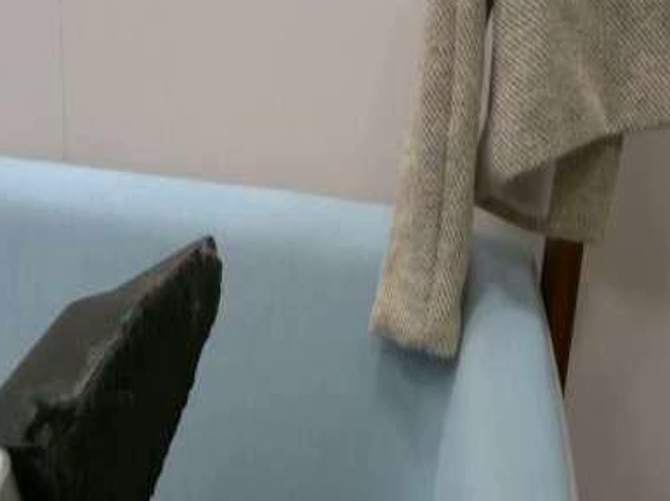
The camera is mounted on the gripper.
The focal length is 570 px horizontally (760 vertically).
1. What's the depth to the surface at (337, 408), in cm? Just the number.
72.9
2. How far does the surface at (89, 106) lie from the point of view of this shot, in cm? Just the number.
86.7
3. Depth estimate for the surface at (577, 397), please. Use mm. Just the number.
856
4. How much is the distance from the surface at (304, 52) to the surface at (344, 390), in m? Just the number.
0.362
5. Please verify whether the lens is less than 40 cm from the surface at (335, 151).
Nope
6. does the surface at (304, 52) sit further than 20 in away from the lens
Yep
